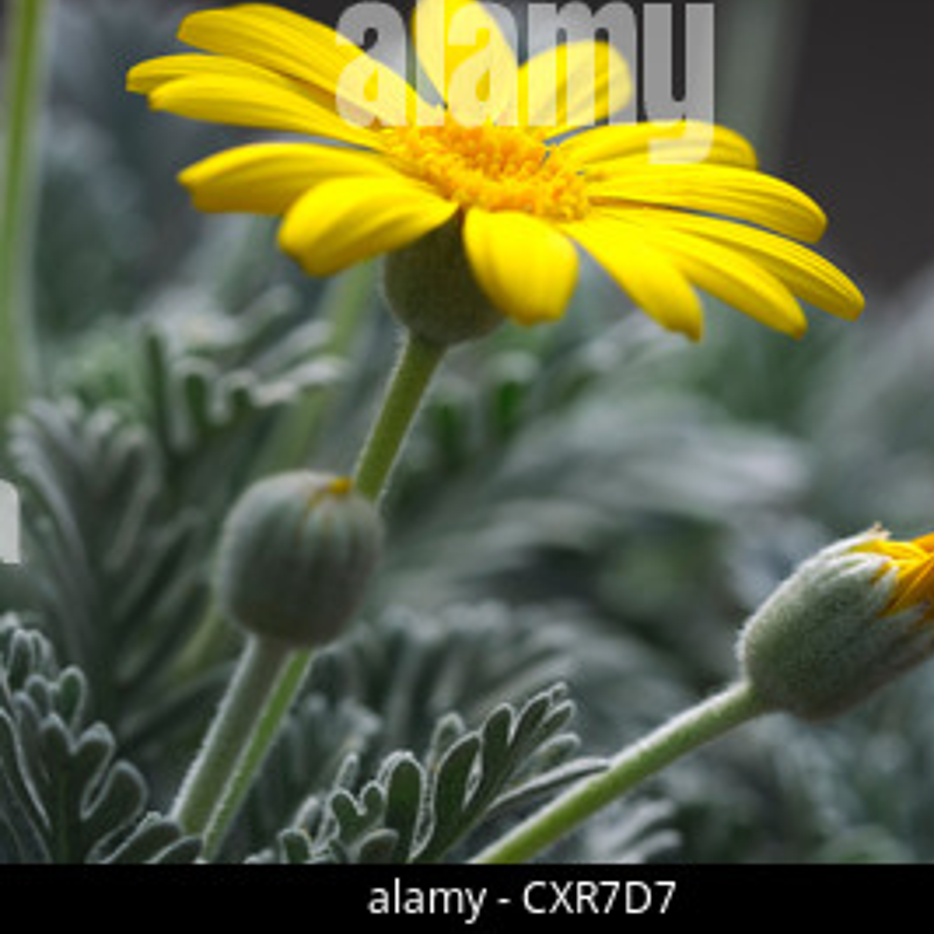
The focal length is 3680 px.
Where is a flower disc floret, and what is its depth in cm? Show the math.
Position in the image: (494, 169)
Endpoints: (390, 138), (589, 201)
Apparent size = √((589 - 390)² + (201 - 138)²) = 209 px
Actual size ≈ 1.3 cm
Depth = focal length · actual size / apparent size = 3680 · 1.3 / 209 = 22.9 cm
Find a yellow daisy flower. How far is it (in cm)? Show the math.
Position in the image: (494, 169)
Endpoints: (138, 71), (858, 295)
Apparent size = √((858 - 138)² + (295 - 71)²) = 754 px
Actual size ≈ 4.7 cm
Depth = focal length · actual size / apparent size = 3680 · 4.7 / 754 = 22.9 cm
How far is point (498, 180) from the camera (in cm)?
23.2
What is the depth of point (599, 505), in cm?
31.7
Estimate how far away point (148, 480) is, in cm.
27.3
